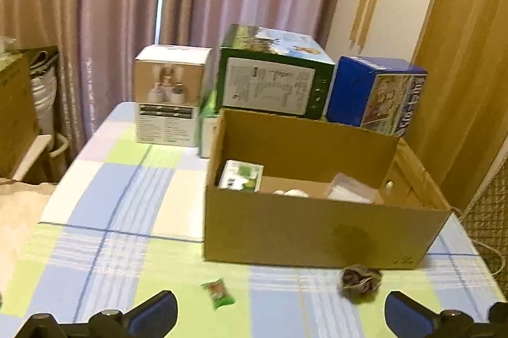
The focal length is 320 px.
> Which side of the small green wrapped candy seen at x=217, y=289 needs a block so the dark grey scrunchie can't slide sideways into it, right or left, from the camera's view?
Right.
> Exchanging the dark grey scrunchie with the small green wrapped candy seen at x=217, y=289, does the dark grey scrunchie travel toward the image's right or left side?
Left.
